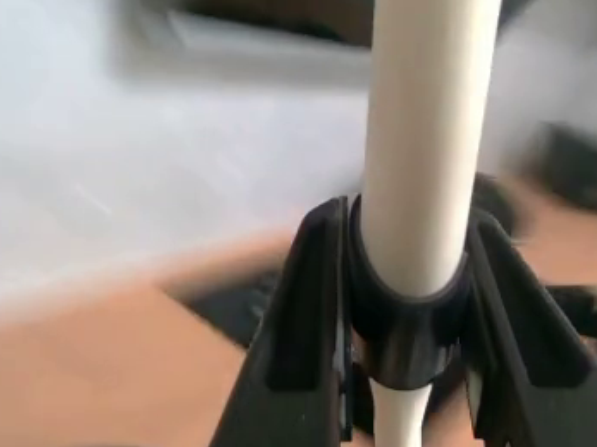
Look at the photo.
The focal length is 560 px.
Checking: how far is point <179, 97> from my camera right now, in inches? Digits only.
31.7

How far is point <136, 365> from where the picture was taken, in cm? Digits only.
75.9

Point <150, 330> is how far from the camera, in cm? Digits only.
82.1

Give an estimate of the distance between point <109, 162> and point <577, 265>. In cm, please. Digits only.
89.8

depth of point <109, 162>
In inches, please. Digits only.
30.0

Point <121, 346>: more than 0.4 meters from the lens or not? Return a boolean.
true

